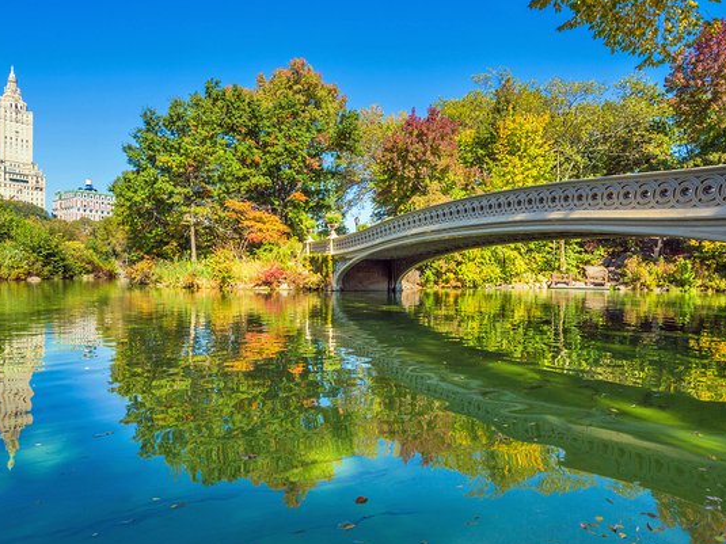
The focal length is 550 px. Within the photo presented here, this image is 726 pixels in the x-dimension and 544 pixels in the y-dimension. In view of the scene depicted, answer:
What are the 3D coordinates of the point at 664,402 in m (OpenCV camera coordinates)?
(3.01, 1.30, 5.58)

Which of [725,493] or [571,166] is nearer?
[725,493]

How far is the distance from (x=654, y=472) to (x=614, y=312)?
13.4 metres

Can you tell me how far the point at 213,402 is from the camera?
5121mm

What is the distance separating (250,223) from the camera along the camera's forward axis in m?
27.7

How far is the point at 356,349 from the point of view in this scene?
868 cm

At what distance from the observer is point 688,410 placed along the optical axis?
5273 mm

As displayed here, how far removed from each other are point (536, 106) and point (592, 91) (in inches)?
152

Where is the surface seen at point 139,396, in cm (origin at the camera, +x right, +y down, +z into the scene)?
(-220, 122, 534)

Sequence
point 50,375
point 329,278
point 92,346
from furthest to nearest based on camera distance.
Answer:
point 329,278
point 92,346
point 50,375

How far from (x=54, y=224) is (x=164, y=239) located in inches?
1614

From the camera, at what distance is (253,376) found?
6.30 metres

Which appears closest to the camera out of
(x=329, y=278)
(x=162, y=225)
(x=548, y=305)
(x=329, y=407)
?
(x=329, y=407)

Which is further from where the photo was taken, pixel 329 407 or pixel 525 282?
pixel 525 282

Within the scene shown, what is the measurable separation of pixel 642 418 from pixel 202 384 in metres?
4.29

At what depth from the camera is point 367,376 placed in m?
6.53

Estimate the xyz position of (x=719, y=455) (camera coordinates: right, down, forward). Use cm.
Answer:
(258, 132, 404)

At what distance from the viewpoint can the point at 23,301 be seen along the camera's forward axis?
53.7 ft

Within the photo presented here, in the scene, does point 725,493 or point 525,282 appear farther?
point 525,282

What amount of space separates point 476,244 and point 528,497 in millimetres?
15353

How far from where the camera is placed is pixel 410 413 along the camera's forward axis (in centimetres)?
496

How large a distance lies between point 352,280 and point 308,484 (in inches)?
896

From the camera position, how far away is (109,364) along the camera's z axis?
6910 mm
